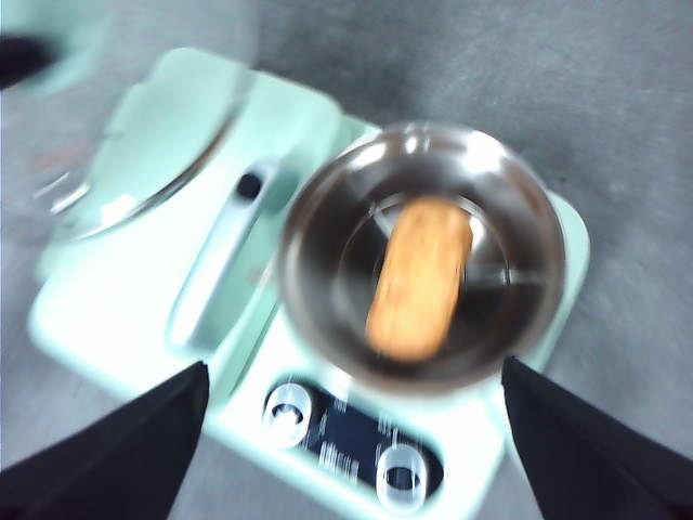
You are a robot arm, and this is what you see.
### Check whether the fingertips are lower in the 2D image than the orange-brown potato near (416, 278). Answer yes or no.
Yes.

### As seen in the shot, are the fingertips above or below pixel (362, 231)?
The fingertips appear below pixel (362, 231) in the shot.

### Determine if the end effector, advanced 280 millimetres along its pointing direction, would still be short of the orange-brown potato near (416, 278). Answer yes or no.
No.

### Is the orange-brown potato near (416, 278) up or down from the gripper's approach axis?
In the gripper frame, pointing straight at the orange-brown potato near (416, 278) requires the gripper to move down.

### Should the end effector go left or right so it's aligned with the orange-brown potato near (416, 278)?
With respect to the fingers, the orange-brown potato near (416, 278) is located on the right.

